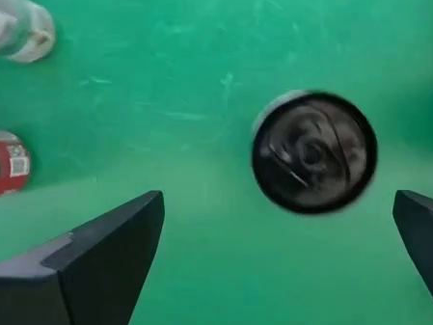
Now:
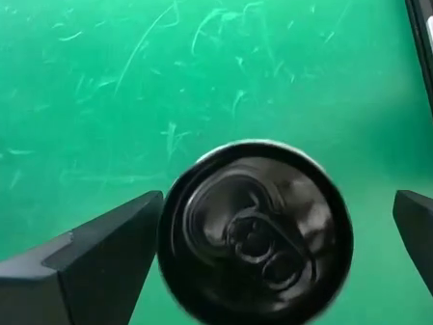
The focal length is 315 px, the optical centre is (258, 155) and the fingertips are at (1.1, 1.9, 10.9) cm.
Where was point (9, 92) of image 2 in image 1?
[97, 29]
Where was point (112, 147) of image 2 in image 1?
[178, 87]
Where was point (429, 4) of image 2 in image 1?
out of view
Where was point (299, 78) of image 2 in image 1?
[345, 51]
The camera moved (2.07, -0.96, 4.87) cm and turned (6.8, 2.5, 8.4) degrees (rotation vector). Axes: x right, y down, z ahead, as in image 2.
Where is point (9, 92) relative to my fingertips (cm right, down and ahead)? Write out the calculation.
Match in image 1: (97, 29)
Lens distortion: small
With the camera's turn undone = (97, 29) rotated by (-6.8, -2.5, -8.4) degrees = (71, 93)
Parallax in x = 71 - 9 = 62 px
Pixels from centre = 71 - 258 = -187 px
Depth = (focal length × move right - pixels from centre × move ahead) / parallax = (315 × 2.07 - (-187) × 4.87) / 62 = (652.05 - (-910.69)) / 62 = 1562.74 / 62 = 25.2 cm
Right of the camera ≈ -20.3 cm
Down from the camera ≈ -5.2 cm
From the fingertips = (right, down, depth) - fingertips = (-20.3, -5.2, 25.2) - (1.1, 1.9, 10.9) = (-21.4, -7.1, 14.3) cm
Between the fingers? no
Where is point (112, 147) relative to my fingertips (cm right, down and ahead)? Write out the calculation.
Match in image 1: (178, 87)
Lens distortion: small
With the camera's turn undone = (178, 87) rotated by (-6.8, -2.5, -8.4) degrees = (158, 138)
Parallax in x = 158 - 112 = 46 px
Pixels from centre = 158 - 258 = -100 px
Depth = (focal length × move right - pixels from centre × move ahead) / parallax = (315 × 2.07 - (-100) × 4.87) / 46 = (652.05 - (-487)) / 46 = 1139.05 / 46 = 24.8 cm
Right of the camera = (x - centre x) × depth / focal length = (112 - 258) × 24.8 / 315 = -11.5 cm
Down from the camera = (y - centre y) × depth / focal length = (147 - 155) × 24.8 / 315 = -0.6 cm
From the fingertips = (right, down, depth) - fingertips = (-11.5, -0.6, 24.8) - (1.1, 1.9, 10.9) = (-12.6, -2.5, 13.9) cm
Between the fingers? no
